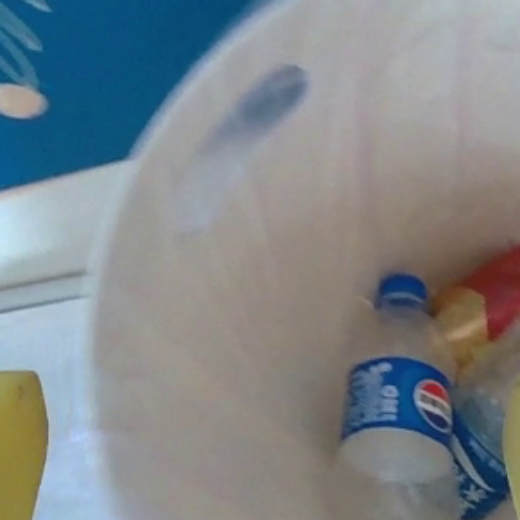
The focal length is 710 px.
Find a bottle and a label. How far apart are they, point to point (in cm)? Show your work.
Bottle: at (395, 483), depth ≈ 35.0 cm
Label: at (395, 390), depth ≈ 36.2 cm
Offset across the image ≈ 4.3 cm
Depth offset = 36.2 - 35.0 = 1.2 cm
Total distance = √(offset across the image² + depth offset²) = √(4.3² + 1.2²) = 4.5 cm
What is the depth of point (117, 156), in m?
0.504
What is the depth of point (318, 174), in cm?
33.7
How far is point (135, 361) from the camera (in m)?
0.247
